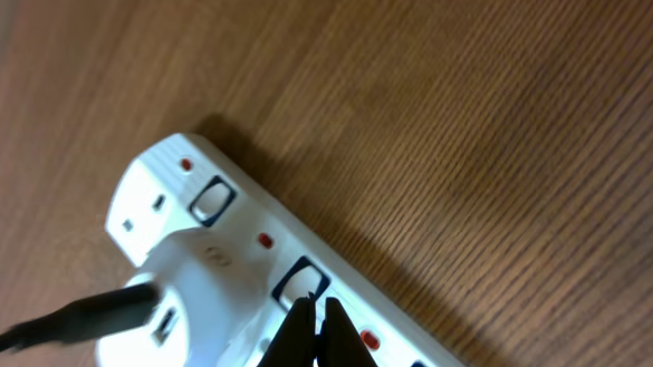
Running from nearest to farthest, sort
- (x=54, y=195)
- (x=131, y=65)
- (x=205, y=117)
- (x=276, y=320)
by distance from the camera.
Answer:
(x=276, y=320), (x=205, y=117), (x=131, y=65), (x=54, y=195)

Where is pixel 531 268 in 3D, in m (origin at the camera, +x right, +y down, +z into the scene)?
(0.071, 0.029, 0.126)

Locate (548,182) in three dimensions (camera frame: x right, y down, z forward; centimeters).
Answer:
(7.5, 0.0, 12.4)

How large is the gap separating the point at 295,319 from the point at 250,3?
158 millimetres

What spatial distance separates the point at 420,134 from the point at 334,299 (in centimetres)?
7.8

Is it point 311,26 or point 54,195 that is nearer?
point 311,26

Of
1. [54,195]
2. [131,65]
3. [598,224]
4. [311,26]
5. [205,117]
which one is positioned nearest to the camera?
[598,224]

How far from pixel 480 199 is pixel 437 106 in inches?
1.51

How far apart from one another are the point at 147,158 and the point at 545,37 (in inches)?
6.85

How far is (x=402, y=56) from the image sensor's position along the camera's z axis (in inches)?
5.71

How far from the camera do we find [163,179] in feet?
0.552

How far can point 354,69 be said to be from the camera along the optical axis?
0.504 feet

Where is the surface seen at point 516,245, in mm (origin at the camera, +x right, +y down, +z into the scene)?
(66, 22, 128)

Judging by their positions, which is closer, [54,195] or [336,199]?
[336,199]

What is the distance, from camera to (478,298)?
0.435 ft

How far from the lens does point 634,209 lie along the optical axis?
11.4 centimetres

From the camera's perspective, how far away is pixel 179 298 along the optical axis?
0.116 meters

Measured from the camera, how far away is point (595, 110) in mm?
118

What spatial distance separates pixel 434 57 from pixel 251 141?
91mm

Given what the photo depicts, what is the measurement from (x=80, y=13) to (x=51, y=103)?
0.066m

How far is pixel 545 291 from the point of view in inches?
4.87

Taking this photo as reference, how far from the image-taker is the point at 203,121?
0.189 metres

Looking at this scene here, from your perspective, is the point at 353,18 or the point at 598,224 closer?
the point at 598,224
